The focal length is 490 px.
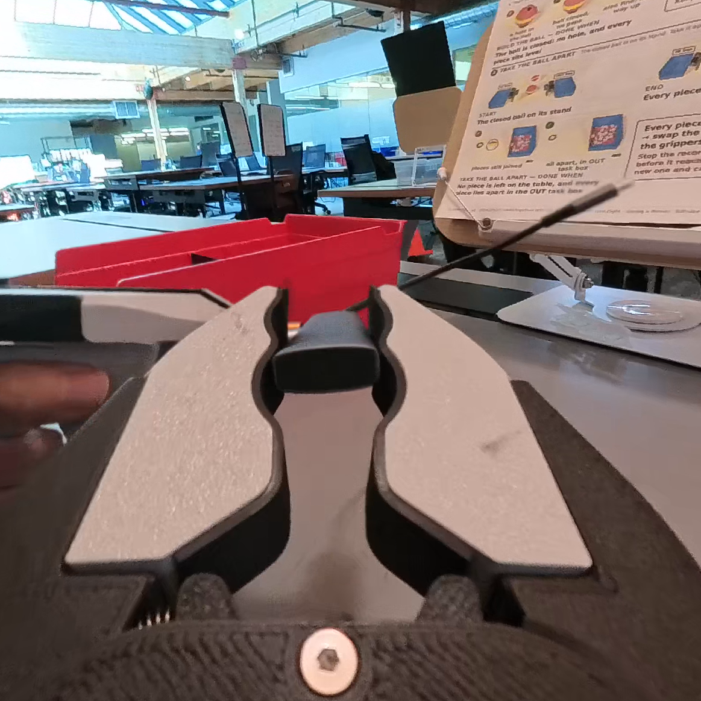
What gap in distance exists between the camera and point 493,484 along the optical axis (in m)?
0.076

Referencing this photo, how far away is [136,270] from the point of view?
507 mm

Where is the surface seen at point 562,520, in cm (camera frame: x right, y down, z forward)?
(3.0, 2.4, 7.2)

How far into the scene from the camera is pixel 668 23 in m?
0.354

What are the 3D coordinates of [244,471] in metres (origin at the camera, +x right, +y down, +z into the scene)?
(-0.017, 0.018, 0.076)

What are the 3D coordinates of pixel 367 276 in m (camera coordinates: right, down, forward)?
(0.016, -0.073, 0.465)

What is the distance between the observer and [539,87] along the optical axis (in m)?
0.410

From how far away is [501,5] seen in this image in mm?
450

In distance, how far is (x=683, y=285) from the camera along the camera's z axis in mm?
2709

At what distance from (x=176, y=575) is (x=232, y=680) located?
0.058ft

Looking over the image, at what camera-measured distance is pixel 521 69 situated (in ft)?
1.389

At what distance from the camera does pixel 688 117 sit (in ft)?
1.101

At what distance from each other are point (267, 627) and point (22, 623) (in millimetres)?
29

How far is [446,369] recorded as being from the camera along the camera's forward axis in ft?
0.322

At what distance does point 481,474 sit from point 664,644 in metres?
0.028
